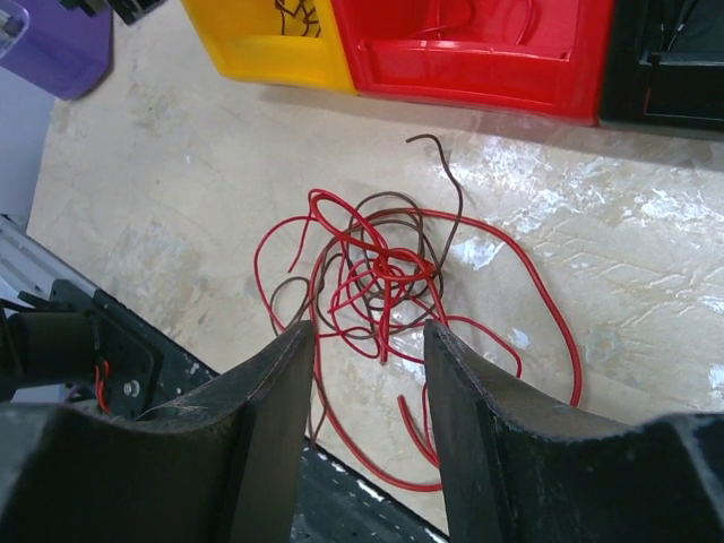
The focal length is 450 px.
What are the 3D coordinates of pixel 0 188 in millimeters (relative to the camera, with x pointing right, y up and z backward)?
(-463, 113, -550)

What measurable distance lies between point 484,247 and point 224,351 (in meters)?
0.204

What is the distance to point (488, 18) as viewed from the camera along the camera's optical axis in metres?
0.225

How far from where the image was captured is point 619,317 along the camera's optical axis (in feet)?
0.617

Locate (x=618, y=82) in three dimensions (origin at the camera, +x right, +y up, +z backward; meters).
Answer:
(0.087, 0.069, -0.155)

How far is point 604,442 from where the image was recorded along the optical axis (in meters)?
0.040

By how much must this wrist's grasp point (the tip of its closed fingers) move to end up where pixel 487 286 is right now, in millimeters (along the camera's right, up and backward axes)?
(59, 14, -71)

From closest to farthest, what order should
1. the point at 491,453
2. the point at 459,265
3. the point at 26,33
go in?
the point at 491,453, the point at 459,265, the point at 26,33

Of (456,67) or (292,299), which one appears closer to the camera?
(456,67)

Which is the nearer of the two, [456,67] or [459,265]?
[456,67]

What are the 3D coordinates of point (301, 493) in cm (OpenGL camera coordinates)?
(-4.3, -13.3, -27.3)

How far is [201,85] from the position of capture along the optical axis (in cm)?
35.8

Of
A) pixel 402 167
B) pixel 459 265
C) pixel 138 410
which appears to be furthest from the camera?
pixel 138 410

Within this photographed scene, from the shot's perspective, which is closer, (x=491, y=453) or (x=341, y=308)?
(x=491, y=453)

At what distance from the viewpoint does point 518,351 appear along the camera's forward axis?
0.689 feet

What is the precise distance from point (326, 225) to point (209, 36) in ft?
0.464

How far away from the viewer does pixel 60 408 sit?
0.119 ft

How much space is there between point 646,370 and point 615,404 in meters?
0.019

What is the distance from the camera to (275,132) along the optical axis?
308 mm

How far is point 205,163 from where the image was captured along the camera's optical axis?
13.76 inches

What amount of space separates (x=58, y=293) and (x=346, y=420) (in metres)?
0.367

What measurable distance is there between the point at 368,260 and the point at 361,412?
87 mm

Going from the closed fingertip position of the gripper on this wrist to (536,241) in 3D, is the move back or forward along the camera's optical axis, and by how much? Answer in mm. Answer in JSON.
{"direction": "forward", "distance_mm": 59}

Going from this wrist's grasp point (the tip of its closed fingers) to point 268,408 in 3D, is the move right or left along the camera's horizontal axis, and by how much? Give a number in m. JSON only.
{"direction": "left", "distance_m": 0.019}

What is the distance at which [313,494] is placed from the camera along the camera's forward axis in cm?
26.7

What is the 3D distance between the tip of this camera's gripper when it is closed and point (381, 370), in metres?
0.107

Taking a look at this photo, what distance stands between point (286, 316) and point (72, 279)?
30.0 centimetres
